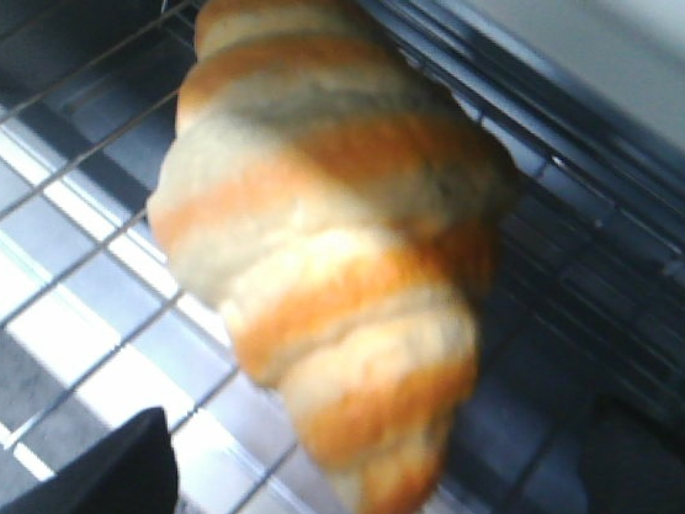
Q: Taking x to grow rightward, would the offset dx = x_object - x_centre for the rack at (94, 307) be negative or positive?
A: Negative
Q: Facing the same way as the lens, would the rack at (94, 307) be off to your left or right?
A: Left
